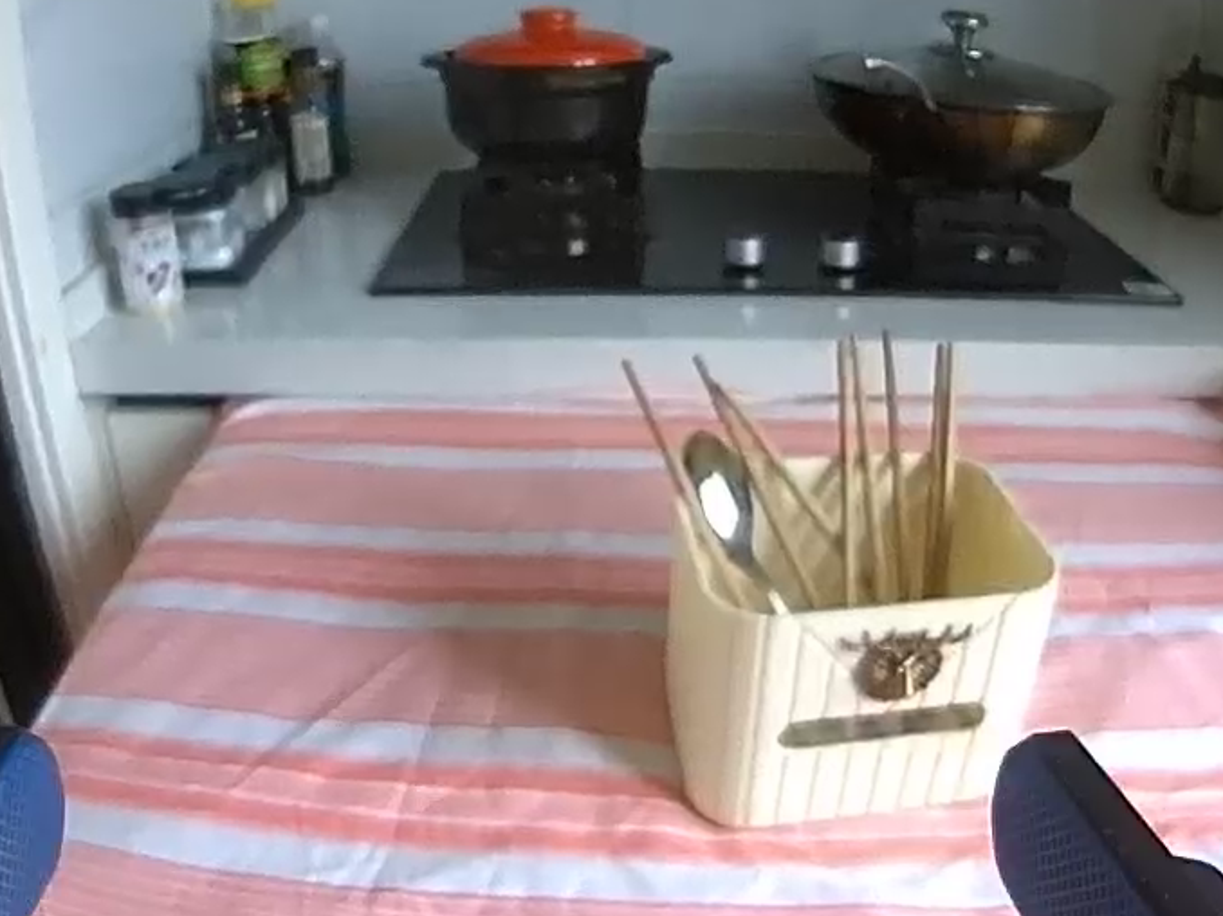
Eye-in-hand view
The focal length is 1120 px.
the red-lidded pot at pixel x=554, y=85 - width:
19.8cm
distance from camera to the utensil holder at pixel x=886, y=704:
44.6cm
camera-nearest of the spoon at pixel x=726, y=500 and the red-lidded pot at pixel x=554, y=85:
The spoon
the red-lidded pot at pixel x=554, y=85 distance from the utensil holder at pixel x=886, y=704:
71.9cm
